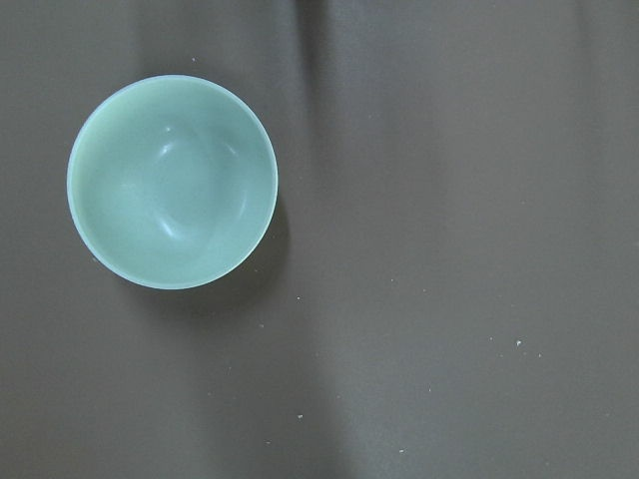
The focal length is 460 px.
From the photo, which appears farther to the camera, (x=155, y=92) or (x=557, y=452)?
(x=557, y=452)

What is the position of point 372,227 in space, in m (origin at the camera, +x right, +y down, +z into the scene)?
(0.039, -0.008, 0.339)

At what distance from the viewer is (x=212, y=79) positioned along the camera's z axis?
0.346 meters

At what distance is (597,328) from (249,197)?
0.268m

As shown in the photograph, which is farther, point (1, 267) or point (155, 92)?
point (1, 267)

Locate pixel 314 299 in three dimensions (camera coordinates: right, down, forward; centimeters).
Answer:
(-0.4, 4.6, 34.1)

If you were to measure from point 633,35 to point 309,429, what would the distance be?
1.221 feet

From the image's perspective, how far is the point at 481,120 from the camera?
0.336 metres

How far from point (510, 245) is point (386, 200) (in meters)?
0.095

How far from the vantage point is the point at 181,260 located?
0.326 m

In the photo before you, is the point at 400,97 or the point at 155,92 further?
the point at 400,97

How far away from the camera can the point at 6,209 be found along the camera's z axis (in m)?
0.351

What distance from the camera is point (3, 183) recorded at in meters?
0.351

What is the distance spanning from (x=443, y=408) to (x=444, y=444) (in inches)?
1.03

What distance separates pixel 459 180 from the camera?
1.103ft

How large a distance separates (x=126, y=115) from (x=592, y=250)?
1.109ft

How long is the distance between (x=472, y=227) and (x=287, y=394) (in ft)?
0.603

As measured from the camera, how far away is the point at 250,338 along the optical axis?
34.3 cm

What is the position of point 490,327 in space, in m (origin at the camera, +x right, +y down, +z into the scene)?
(0.124, 0.065, 0.335)

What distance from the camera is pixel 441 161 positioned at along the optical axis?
33.7 cm

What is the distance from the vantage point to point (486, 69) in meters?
0.336
